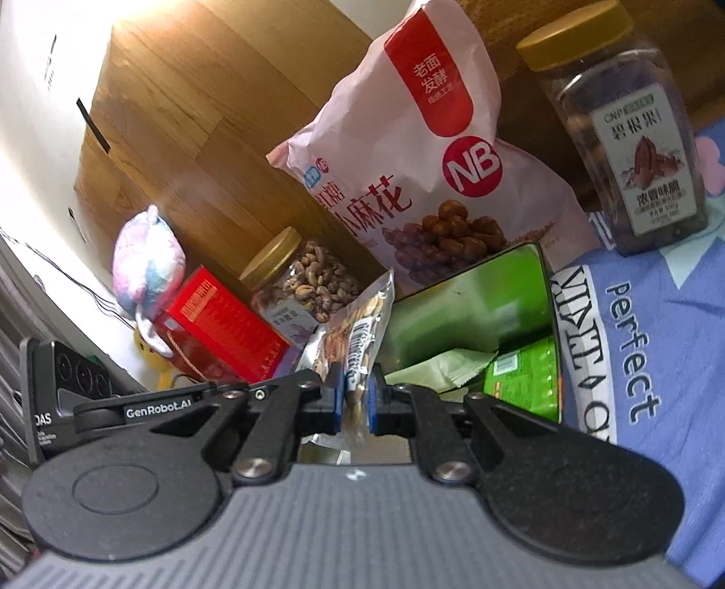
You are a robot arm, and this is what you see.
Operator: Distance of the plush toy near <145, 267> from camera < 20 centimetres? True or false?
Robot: False.
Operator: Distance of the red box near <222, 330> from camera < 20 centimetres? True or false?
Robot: False.
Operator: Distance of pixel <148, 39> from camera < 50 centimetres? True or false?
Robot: True.
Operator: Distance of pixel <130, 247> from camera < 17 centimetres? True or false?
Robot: False.
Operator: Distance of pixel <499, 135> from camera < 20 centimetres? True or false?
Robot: False.
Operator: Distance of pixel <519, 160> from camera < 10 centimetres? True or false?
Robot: False.
